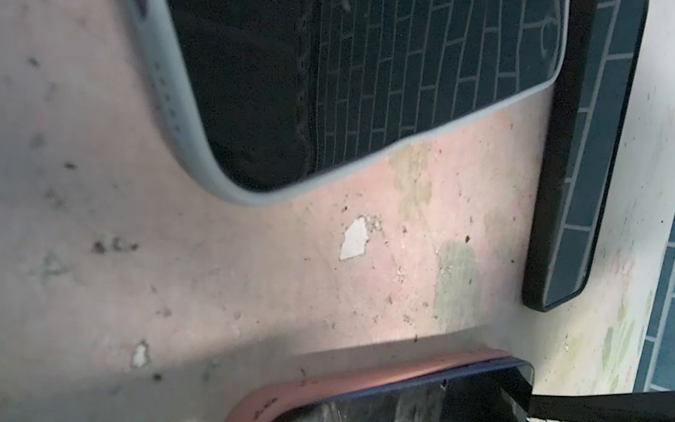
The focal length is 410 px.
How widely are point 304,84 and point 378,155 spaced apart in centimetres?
2.5

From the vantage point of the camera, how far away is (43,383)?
6.6 cm

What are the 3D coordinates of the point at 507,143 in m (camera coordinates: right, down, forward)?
(0.068, -0.023, 0.170)

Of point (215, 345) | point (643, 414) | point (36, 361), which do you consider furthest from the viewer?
point (643, 414)

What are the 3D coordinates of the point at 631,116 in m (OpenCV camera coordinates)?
(0.198, -0.057, 0.289)

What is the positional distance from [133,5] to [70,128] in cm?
2.0

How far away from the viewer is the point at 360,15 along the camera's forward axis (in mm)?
94

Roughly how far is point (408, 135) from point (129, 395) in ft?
0.271

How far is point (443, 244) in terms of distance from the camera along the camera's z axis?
0.478ft

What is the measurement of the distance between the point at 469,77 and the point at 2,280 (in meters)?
0.115

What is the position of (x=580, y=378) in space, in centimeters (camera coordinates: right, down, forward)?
(19.3, 12.5, 30.9)

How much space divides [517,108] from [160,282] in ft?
0.486

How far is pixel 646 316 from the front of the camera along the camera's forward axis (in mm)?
475

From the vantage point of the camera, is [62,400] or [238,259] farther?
[238,259]

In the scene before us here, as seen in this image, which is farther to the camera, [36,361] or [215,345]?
[215,345]

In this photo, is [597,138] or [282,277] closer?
[282,277]

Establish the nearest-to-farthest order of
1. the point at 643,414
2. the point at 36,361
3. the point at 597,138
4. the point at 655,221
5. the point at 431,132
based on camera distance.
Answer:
1. the point at 36,361
2. the point at 431,132
3. the point at 643,414
4. the point at 597,138
5. the point at 655,221

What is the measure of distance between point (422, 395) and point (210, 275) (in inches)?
2.85

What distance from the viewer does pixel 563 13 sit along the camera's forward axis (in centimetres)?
15.8

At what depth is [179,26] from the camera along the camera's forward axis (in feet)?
0.228

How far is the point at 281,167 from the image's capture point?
0.275 feet

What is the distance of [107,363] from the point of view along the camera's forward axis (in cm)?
7.3

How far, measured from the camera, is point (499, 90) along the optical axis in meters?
0.136
